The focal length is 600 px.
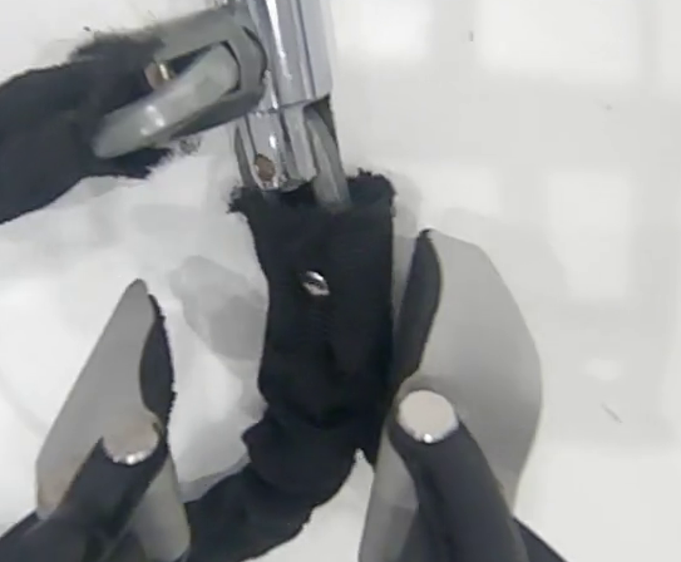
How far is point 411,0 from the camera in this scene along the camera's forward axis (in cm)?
10.1

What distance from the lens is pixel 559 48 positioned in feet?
0.337

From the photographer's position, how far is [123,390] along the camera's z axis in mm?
91

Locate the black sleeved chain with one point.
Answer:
(316, 336)

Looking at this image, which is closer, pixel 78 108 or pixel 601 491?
pixel 78 108

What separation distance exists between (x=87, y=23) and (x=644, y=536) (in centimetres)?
17.3

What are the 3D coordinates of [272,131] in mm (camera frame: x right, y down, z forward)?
(-11, -25, 102)

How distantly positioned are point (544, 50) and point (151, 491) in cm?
9.2

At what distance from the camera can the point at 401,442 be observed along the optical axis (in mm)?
82

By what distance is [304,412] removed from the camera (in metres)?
0.123

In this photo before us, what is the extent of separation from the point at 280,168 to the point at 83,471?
0.058 metres

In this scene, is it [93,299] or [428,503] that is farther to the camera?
[93,299]

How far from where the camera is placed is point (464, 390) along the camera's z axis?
0.309 feet

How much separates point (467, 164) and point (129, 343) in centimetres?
6.9

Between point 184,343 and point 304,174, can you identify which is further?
point 184,343

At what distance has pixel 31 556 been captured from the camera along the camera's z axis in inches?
2.64

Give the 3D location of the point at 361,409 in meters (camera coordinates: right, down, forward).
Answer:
(0.005, 0.026, 0.123)

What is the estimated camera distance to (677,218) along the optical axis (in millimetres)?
115
